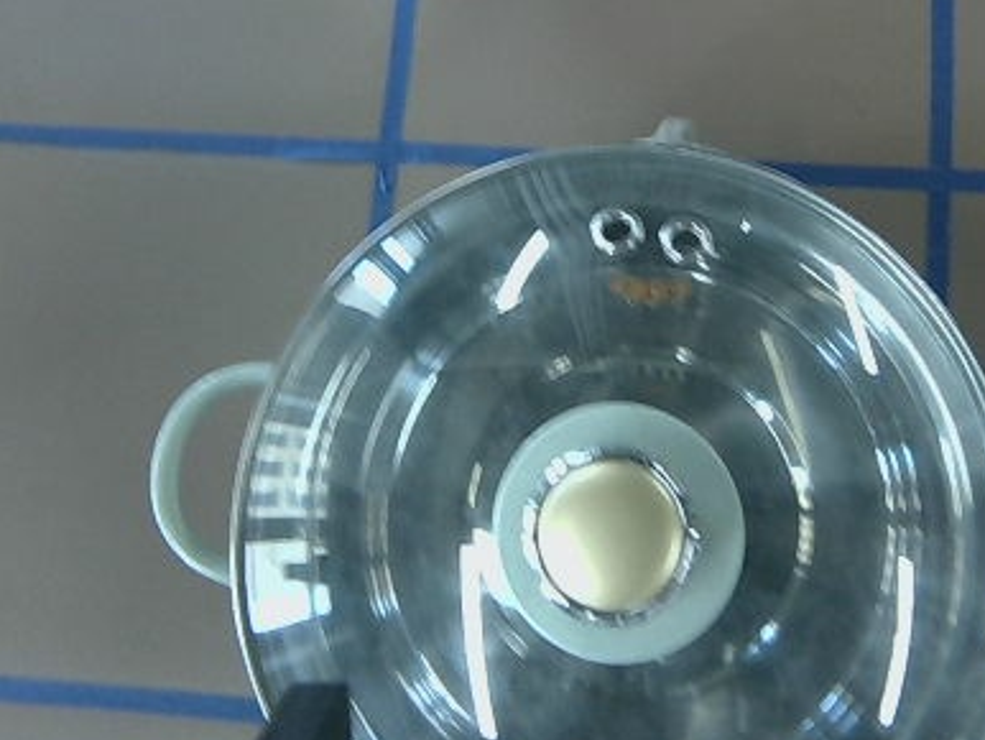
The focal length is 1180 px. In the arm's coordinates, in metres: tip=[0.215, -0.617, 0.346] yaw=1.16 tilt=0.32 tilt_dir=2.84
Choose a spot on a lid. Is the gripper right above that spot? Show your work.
Lid: pixel (629, 493)
Going straight down, the gripper lands at: (688, 612)
Gap right in the image ≈ -0.015 m
Gap up in the image ≈ 0.032 m
Image right, in the arm's axes = (cos(yaw), sin(yaw)) = (cos(1.16), sin(1.16)) = (0.399, 0.917)
Image up, in the arm's axes = (-sin(yaw), cos(yaw)) = (-0.917, 0.399)
Move = gap right × image right + gap up × image up = -0.015 × (0.399, 0.917) + 0.032 × (-0.917, 0.399) = (-0.035, -0.001) m
Target = tip + move = (0.215, -0.617) + (-0.035, -0.001) = (0.180, -0.618) m
Length of the move = √((-0.035)² + (-0.001)²) = 0.035 m
Lined up (within 0.02 m)? 0.035 ≥ 0.02, so no
